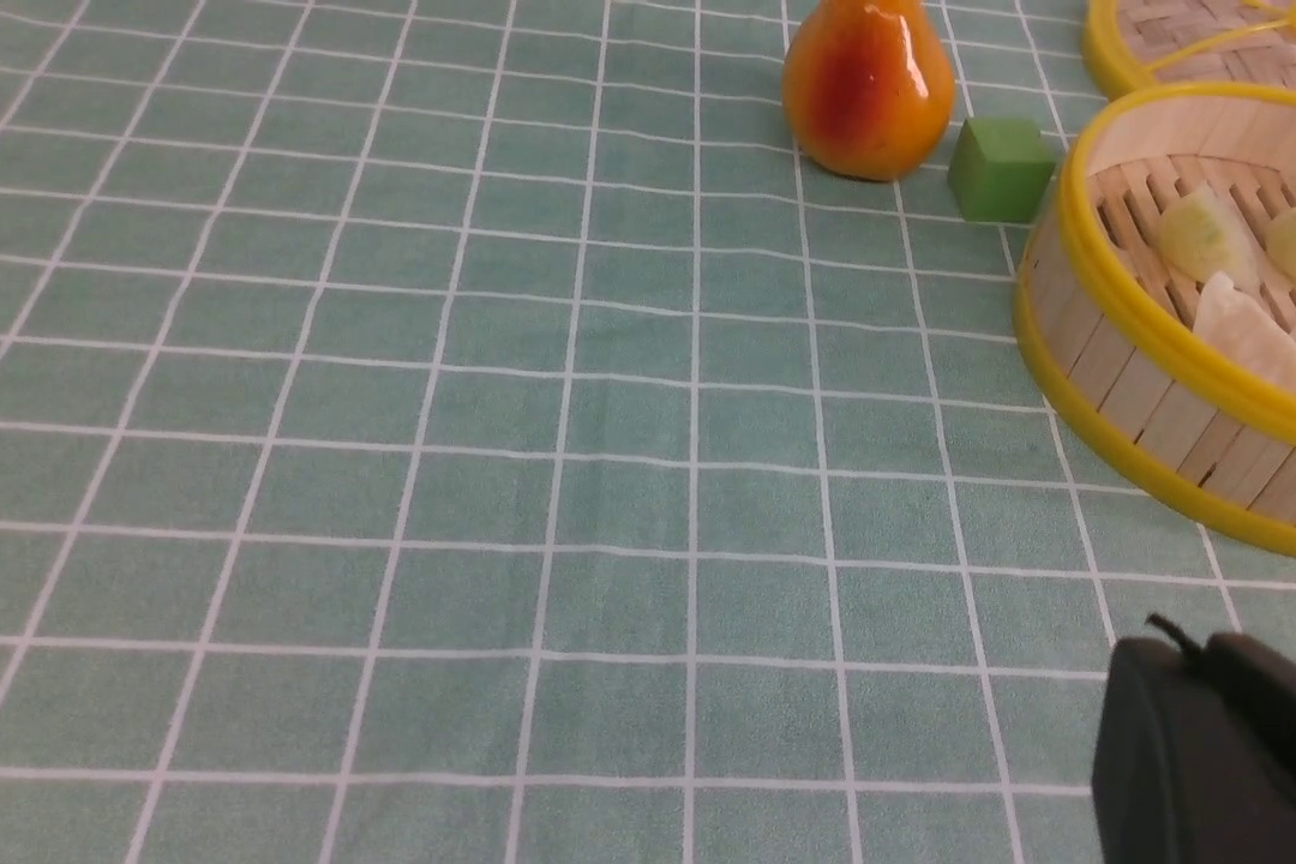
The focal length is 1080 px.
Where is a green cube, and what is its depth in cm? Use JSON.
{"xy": [1005, 157], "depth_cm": 48.9}
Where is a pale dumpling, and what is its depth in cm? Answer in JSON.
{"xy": [1239, 331], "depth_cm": 41.1}
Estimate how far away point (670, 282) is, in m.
0.455
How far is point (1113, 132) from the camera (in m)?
0.475
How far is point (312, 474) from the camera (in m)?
0.369
